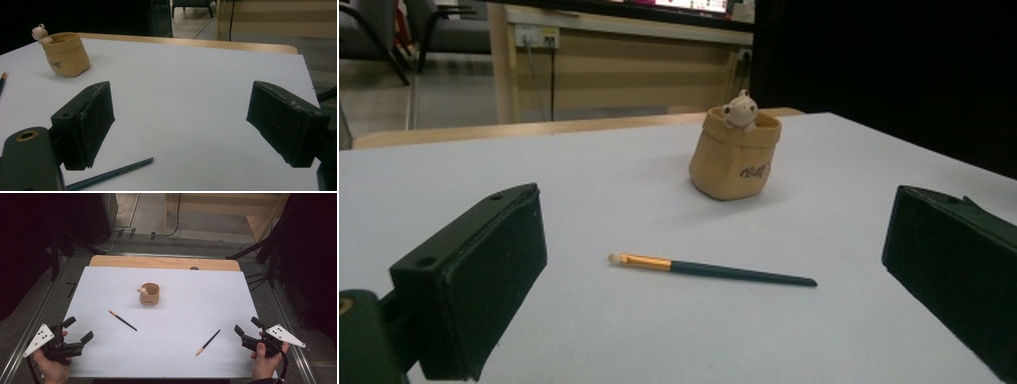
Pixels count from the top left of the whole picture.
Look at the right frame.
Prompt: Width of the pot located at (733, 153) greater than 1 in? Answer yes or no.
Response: Yes

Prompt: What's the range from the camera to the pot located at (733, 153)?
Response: 32.2 cm

